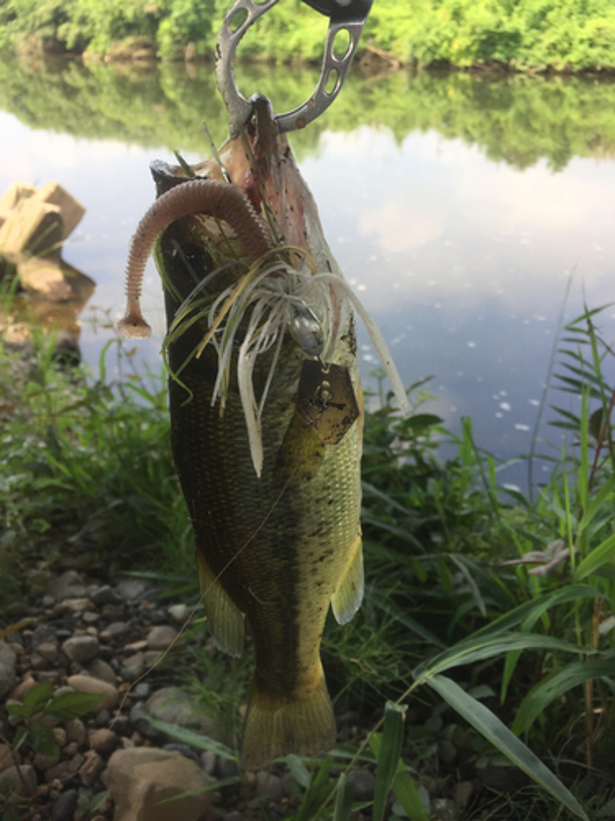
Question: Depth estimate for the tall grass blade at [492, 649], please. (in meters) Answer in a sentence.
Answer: The estimated depth of the tall grass blade at [492, 649] from the camera is 0.614 m.

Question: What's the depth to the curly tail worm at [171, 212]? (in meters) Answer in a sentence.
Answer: Measured from the camera, the curly tail worm at [171, 212] is 0.455 m away.

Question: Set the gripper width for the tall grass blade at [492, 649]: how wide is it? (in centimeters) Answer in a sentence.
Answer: The tall grass blade at [492, 649] is roughly 1.5 cm across.

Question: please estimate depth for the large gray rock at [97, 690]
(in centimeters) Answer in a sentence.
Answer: Along the camera's viewing axis, the large gray rock at [97, 690] is 87.6 cm out.

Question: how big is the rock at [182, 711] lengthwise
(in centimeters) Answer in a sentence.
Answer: At full length, the rock at [182, 711] measures close to 8.3 cm.

